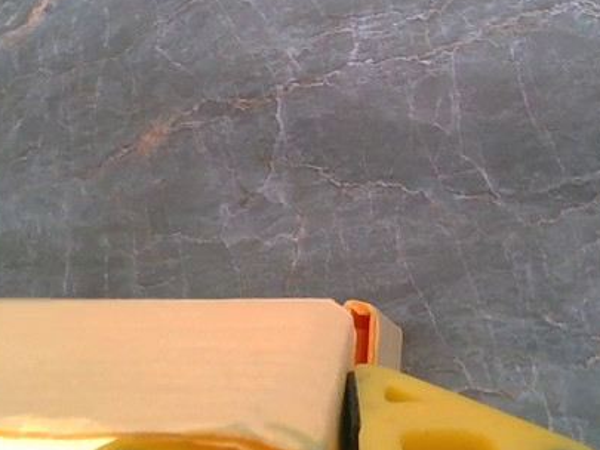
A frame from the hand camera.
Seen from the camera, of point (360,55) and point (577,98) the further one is point (360,55).
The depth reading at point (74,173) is 11 inches.
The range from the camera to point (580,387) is 7 inches.
